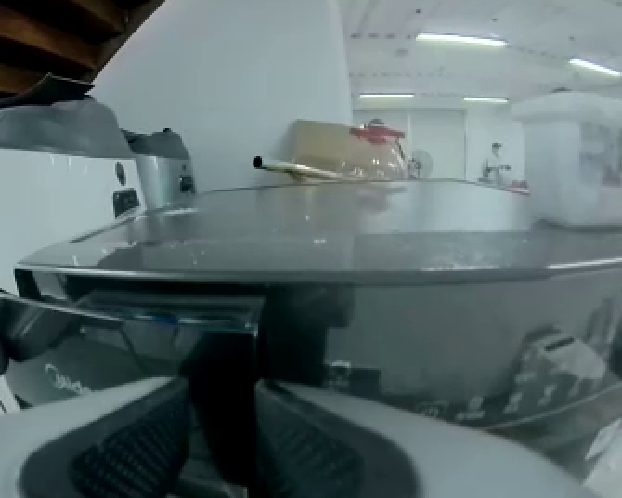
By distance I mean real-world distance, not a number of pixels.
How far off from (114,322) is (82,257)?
0.069 metres

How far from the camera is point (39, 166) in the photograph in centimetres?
27.9

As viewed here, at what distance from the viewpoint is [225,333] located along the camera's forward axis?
0.098 metres

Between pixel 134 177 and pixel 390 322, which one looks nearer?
pixel 390 322

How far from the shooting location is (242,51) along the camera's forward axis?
1.278m

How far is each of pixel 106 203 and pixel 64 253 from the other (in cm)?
35.8

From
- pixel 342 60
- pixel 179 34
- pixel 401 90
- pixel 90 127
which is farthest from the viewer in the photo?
pixel 401 90

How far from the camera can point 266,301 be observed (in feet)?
0.416

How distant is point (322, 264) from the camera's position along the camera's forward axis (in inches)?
5.43

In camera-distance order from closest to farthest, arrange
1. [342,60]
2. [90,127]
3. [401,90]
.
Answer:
[90,127]
[342,60]
[401,90]

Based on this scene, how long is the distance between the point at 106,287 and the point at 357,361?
0.431 ft

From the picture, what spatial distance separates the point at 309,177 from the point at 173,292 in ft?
2.605

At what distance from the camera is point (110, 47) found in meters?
1.048

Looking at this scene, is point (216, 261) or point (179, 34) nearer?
point (216, 261)

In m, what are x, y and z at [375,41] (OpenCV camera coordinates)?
(0.967, -2.572, 3.213)

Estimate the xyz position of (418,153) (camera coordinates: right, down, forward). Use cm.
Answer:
(212.4, -179.5, 540.8)

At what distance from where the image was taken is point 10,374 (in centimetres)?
9.9

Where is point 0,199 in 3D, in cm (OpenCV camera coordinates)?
(-43.1, -7.4, 23.9)

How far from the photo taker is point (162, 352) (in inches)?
3.89

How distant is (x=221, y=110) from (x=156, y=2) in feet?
2.323

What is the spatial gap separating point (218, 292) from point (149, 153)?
0.999m

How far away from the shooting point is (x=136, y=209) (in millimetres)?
556
